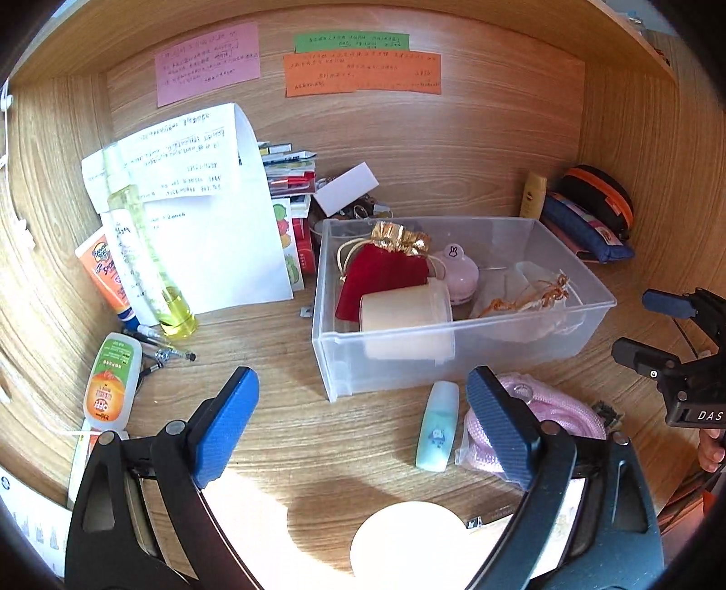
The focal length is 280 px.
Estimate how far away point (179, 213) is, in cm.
22.4
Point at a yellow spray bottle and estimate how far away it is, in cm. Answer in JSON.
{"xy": [150, 254], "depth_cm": 20.5}
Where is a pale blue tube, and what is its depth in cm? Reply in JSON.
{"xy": [437, 427], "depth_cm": 17.3}
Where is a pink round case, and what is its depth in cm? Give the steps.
Position in the image: (458, 270)
Opposite edges: (445, 246), (471, 299)
Size in pixels = √((471 − 445)² + (299 − 246)²) = 59 px
True size ≈ 6.0 cm
Distance = focal length × true size ÷ size in pixels = 280 × 6.0 ÷ 59 = 28.5 cm
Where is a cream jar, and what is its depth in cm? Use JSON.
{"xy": [404, 309], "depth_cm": 19.8}
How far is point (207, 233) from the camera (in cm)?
24.1
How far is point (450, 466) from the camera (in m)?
0.16
